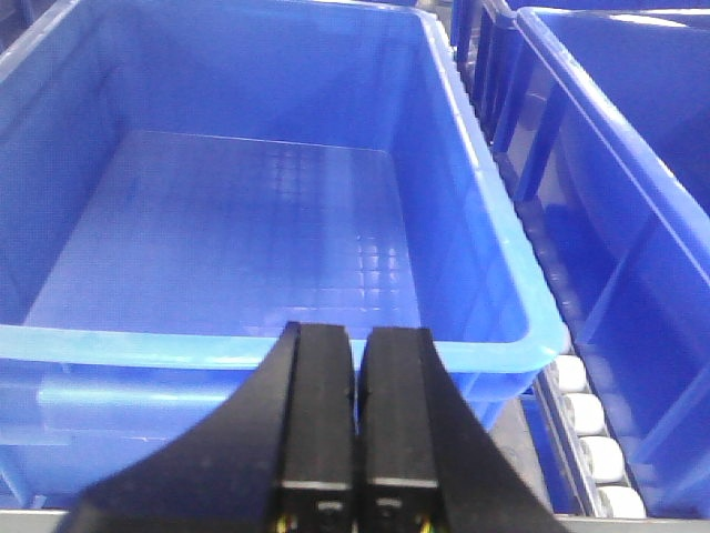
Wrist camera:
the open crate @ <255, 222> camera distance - 509 mm
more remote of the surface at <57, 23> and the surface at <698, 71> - the surface at <698, 71>
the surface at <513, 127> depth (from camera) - 595 mm
